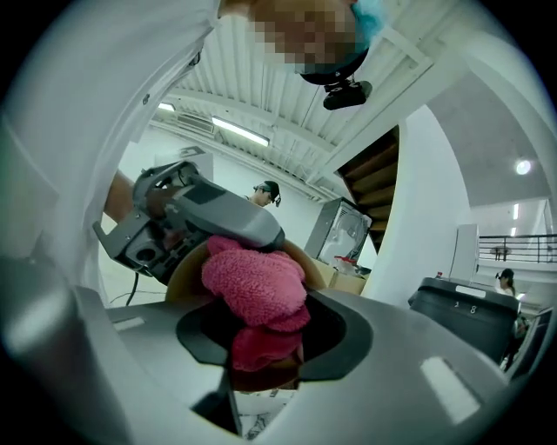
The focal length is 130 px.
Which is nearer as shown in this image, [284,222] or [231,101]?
[231,101]

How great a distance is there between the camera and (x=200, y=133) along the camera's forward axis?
2.86m

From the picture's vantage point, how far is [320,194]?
10.569 feet

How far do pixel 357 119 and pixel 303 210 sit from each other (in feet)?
8.45

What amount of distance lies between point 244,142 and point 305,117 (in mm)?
1955

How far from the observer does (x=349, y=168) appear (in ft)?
6.81

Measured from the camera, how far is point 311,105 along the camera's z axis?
1413mm

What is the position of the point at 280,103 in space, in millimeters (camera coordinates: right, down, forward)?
(47, -1697, 1568)

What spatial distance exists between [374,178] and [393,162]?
386 millimetres

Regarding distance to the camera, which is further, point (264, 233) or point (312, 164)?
point (312, 164)

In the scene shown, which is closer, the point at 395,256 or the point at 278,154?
the point at 395,256

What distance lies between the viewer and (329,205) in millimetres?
1796

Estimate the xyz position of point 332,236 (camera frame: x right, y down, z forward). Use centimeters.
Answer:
(65.4, 20.6, 148.0)

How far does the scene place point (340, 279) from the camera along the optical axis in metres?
0.65

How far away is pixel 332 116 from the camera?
1.42 metres

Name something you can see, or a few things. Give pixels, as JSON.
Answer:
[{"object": "pink cloth", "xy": [255, 286]}]

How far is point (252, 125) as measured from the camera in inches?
90.92

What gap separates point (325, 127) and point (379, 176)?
3.476ft
